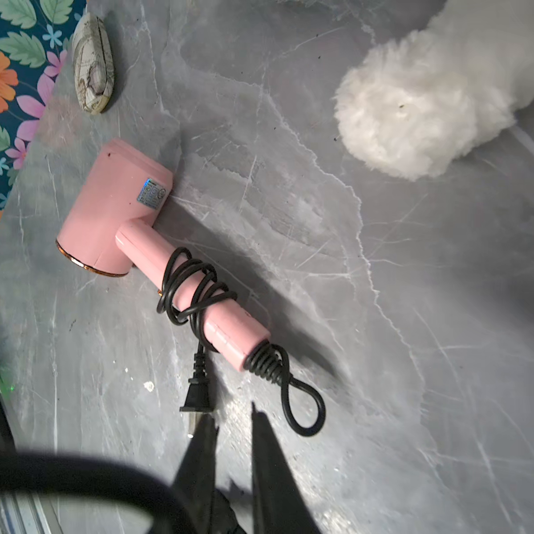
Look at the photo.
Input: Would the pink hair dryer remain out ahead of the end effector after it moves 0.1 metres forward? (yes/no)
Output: yes
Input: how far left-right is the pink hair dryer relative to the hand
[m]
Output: Roughly 0.110 metres to the left.
